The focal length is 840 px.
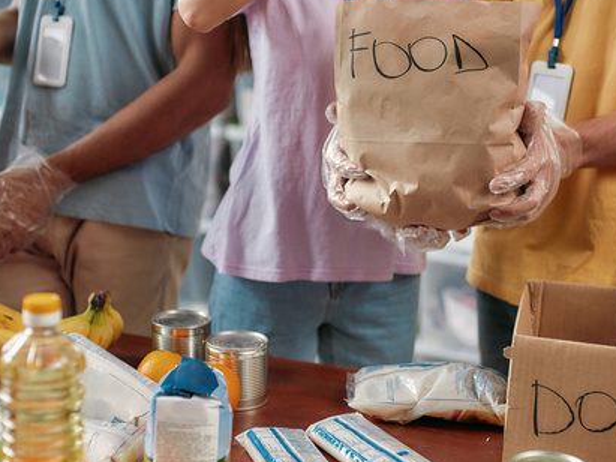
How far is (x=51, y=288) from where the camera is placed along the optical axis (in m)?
1.94

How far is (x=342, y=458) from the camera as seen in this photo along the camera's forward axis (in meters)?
1.02

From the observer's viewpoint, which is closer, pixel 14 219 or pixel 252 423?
pixel 252 423

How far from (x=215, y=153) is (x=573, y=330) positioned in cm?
208

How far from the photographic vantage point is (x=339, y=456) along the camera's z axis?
1026mm

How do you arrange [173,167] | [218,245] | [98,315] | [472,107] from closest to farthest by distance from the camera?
[472,107]
[98,315]
[218,245]
[173,167]

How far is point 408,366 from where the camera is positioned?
4.00ft

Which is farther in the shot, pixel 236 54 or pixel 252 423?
pixel 236 54

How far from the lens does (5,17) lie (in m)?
2.10

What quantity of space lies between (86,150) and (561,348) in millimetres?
1255

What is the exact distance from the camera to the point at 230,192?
165 centimetres

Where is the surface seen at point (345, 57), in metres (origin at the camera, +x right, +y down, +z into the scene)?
(0.05, -0.22, 1.08)

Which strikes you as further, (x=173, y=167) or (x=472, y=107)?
(x=173, y=167)

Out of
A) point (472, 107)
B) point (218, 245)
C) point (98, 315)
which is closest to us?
point (472, 107)

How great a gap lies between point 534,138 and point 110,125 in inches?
40.1

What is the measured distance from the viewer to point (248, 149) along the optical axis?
1.63m

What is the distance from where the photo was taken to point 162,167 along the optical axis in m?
1.94

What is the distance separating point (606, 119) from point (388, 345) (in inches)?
24.7

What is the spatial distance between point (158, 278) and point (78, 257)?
0.18 m

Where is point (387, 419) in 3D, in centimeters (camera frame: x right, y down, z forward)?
(11, 26, 114)

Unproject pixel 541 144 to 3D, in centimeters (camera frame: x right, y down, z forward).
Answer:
(32, -12, 114)

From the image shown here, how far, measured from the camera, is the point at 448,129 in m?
1.05

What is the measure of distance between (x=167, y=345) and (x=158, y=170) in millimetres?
735
